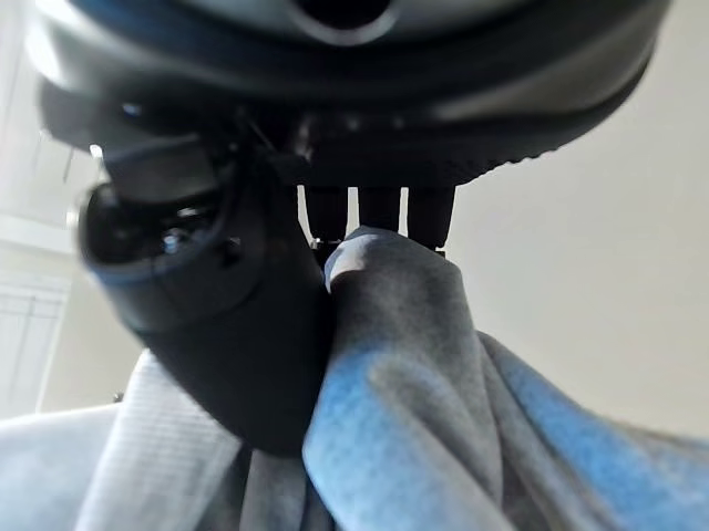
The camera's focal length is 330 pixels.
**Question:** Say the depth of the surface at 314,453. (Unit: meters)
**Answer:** 0.062 meters, roughly.

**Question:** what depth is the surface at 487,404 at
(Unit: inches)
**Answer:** 2.7 inches, roughly.

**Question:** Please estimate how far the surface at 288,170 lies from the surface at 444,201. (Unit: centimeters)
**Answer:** Best guess: 6.9 centimeters.

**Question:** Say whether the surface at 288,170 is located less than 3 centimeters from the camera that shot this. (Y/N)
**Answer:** N

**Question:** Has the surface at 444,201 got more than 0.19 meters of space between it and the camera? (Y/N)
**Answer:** N

